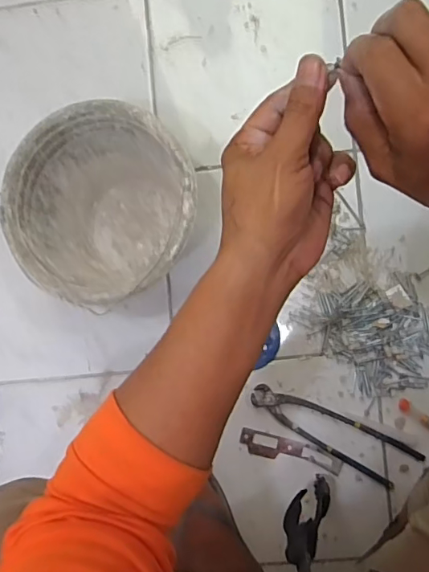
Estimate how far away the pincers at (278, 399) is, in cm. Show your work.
Opposite edges: (250, 398), (393, 484)
Real span ≈ 24.8 cm
Span in the image = √((393 − 250)² + (484 − 398)²) = 167 px
Focal length ≈ 500 px
Distance from the camera = focal length × real span / span in the image = 500 × 24.8 / 167 = 74.3 cm
